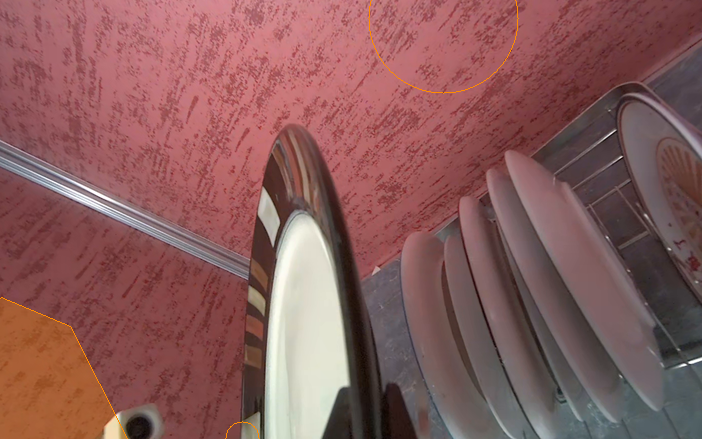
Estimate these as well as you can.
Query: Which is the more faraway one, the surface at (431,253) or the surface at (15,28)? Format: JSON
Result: {"answer": "surface at (15,28)"}
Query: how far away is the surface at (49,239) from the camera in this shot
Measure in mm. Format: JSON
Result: {"answer_mm": 700}
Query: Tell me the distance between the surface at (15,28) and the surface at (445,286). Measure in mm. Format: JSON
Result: {"answer_mm": 686}
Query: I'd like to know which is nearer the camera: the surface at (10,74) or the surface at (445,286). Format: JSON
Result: {"answer": "surface at (445,286)"}
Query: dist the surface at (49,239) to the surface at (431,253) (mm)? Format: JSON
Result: {"answer_mm": 771}
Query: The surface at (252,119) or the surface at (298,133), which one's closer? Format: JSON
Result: {"answer": "surface at (298,133)"}
